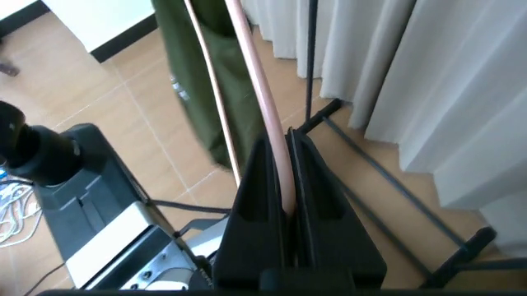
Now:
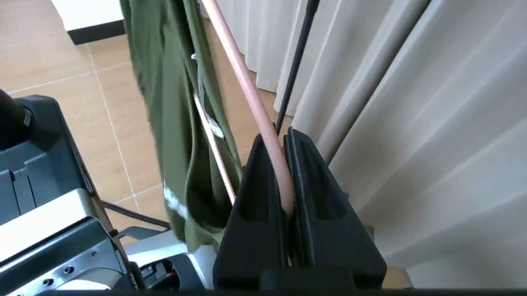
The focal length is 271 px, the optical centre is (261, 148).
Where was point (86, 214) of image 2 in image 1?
[148, 223]
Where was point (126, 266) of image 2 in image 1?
[195, 263]
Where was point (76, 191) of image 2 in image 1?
[134, 205]
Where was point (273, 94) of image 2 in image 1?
[294, 60]
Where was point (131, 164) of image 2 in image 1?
[178, 162]
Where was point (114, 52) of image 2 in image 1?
[135, 60]
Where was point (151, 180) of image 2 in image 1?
[200, 172]
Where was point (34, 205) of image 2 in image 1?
[104, 223]
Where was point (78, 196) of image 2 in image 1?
[137, 209]
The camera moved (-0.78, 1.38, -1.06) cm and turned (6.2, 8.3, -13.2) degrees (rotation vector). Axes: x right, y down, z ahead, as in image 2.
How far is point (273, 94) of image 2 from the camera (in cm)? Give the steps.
In image 1: (294, 60)
Lens distortion: small
Corrected for the turn = (294, 60) rotated by (-6.2, -8.3, 13.2) degrees = (270, 97)
Disparity in x = 270 - 273 = -3 px, too small to triangulate
Depth ≈ 133.6 cm
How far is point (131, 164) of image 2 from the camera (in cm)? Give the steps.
In image 1: (178, 162)
Lens distortion: small
Corrected for the turn = (178, 162) rotated by (-6.2, -8.3, 13.2) degrees = (128, 168)
Disparity in y = 168 - 164 = 4 px, too small to triangulate
Depth ≈ 121.1 cm
